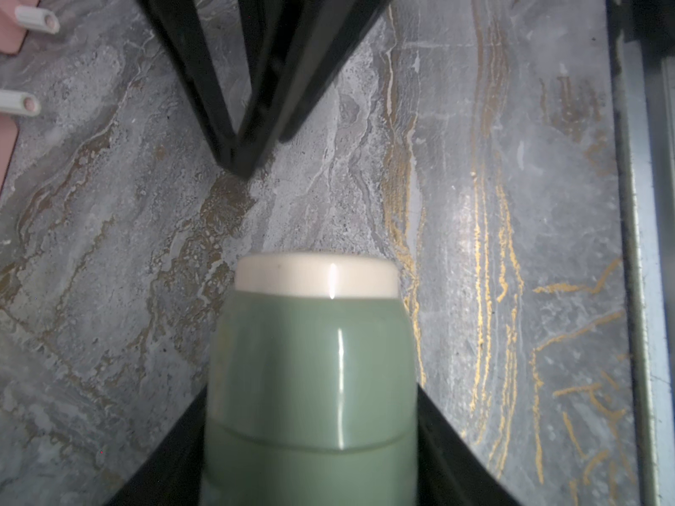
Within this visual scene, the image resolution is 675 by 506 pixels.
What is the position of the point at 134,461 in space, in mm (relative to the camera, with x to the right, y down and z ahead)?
(-101, 97, 137)

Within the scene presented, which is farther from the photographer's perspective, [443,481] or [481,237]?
[481,237]

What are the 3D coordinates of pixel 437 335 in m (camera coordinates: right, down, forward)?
(0.046, 0.036, 0.140)

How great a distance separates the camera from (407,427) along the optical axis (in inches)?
2.78

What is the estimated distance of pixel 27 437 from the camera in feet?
0.46

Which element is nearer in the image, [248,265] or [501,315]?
[248,265]

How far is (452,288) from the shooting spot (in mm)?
142

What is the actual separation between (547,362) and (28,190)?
0.29 metres

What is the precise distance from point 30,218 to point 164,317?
0.10 m

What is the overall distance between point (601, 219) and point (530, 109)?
0.06 m

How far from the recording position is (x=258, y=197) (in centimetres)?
14.7

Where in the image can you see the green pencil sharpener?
[309,333]

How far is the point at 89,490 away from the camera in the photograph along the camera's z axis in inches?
5.36

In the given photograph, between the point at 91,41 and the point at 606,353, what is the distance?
319 mm

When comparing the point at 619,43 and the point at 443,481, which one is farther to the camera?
the point at 619,43

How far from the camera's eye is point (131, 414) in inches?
5.47

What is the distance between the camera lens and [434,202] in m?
0.14

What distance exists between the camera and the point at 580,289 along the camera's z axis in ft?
0.46
